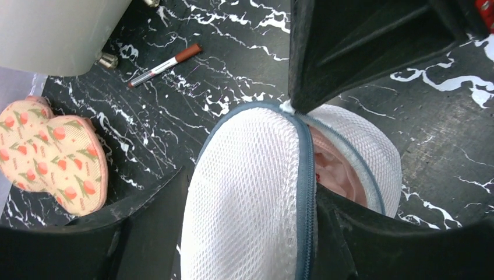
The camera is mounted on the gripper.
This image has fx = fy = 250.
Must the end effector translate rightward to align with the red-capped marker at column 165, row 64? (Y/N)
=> N
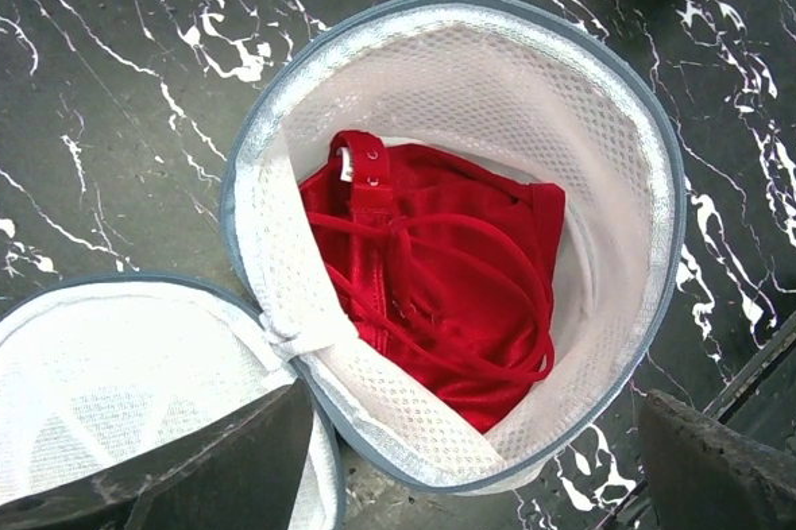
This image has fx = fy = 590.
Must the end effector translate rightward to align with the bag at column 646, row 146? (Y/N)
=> Y
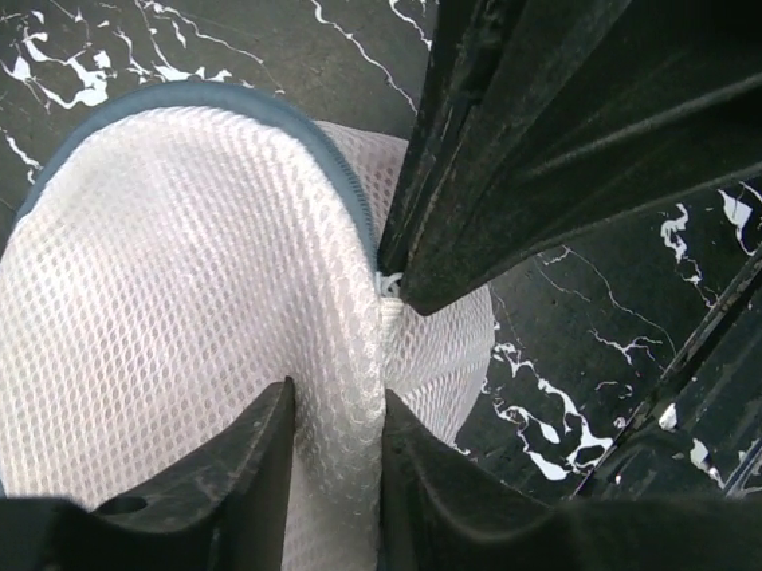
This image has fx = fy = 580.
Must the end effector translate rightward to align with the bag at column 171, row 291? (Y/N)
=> N
